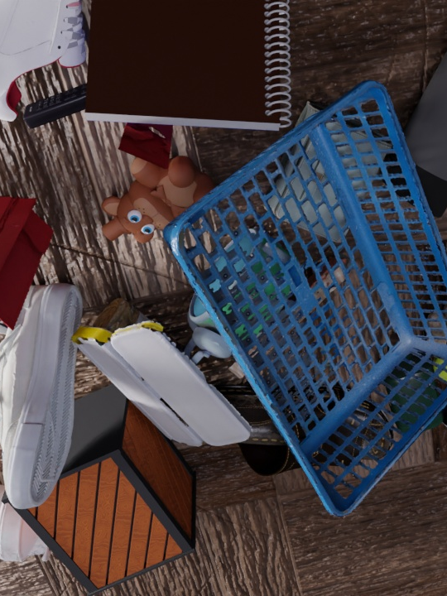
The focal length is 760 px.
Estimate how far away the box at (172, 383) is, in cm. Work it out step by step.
Endpoints: (76, 332), (249, 437)
Real size ≈ 22.5 cm
Apparent size = sqrt((249 - 76)^2 + (437 - 332)^2) = 202 px
Depth = focal length * real size / apparent size = 760 * 22.5 / 202 = 84.7 cm
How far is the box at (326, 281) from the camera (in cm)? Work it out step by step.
Endpoints: (233, 375), (341, 268)
Real size ≈ 17.5 cm
Apparent size = sqrt((341 - 233)^2 + (375 - 268)^2) = 152 px
Depth = focal length * real size / apparent size = 760 * 17.5 / 152 = 87.5 cm
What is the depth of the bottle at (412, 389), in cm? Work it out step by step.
Endpoints: (438, 364), (392, 413)
Real size ≈ 8.4 cm
Apparent size = sqrt((438 - 392)^2 + (413 - 364)^2) = 67 px
Depth = focal length * real size / apparent size = 760 * 8.4 / 67 = 95.3 cm
